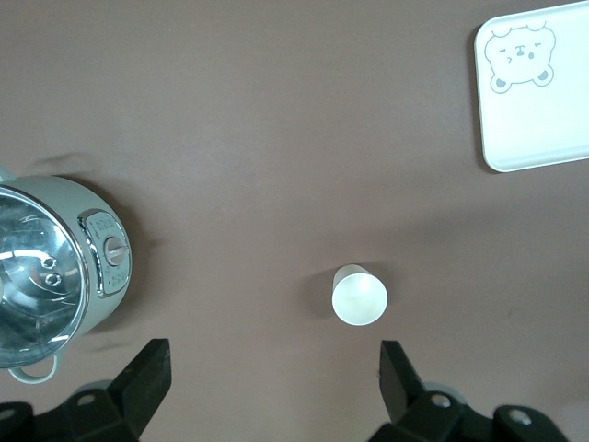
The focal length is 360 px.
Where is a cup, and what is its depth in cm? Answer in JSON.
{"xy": [359, 299], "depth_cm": 49.3}
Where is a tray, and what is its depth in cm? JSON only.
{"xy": [530, 54], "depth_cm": 51.8}
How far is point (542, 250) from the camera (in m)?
0.567
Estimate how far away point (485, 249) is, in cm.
56.7
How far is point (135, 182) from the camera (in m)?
0.555
